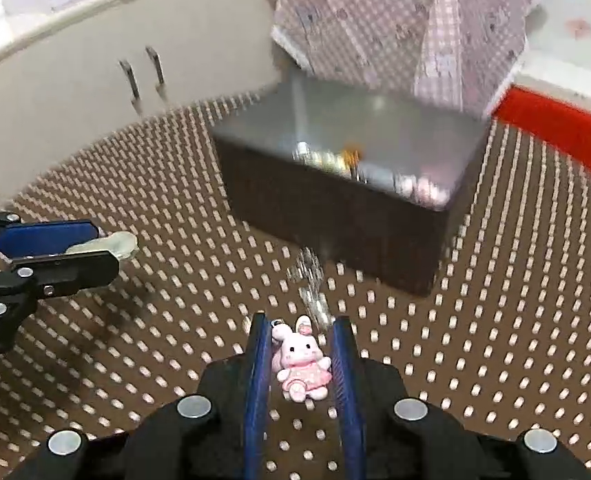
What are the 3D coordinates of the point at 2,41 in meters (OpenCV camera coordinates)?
(-0.534, -0.353, 0.573)

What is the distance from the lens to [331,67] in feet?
3.432

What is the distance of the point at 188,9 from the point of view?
811 mm

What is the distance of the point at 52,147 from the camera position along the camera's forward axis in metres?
0.707

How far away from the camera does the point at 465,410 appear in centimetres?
18.1

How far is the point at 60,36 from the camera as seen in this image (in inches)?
24.38

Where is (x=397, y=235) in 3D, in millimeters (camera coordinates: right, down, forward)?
(50, -2, 207)

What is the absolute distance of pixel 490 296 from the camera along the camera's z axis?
22.2cm

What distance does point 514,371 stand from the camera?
0.619ft

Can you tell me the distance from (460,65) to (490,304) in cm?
76.3

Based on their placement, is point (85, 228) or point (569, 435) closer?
point (569, 435)

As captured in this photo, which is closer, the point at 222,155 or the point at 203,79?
the point at 222,155

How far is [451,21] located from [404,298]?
757mm

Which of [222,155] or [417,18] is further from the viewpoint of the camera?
[417,18]

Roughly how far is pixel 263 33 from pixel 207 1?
0.701 ft

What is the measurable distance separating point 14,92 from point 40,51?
8.6cm

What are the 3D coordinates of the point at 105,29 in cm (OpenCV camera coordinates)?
(-36.6, -39.9, 68.6)

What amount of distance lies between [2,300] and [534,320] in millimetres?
259

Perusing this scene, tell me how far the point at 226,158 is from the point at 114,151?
0.172 meters

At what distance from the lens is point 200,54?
0.896 metres

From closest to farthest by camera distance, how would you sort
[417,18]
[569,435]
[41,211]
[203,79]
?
[569,435] → [41,211] → [417,18] → [203,79]

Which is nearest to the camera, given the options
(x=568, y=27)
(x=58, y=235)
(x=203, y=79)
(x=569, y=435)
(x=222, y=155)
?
(x=569, y=435)

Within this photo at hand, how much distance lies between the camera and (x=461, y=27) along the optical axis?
77.1cm
